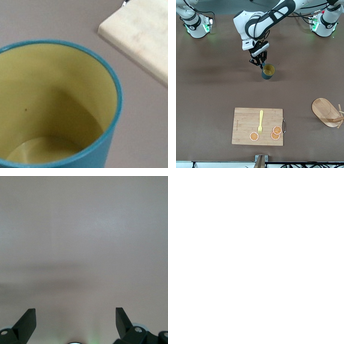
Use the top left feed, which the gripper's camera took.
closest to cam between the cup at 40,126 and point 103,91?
point 103,91

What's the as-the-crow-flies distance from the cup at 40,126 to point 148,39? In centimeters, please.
25.1 cm

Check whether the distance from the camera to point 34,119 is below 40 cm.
yes

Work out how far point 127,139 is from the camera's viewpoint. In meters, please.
0.346 m

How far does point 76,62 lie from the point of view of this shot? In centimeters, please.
16.7 cm

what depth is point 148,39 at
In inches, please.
16.3 in

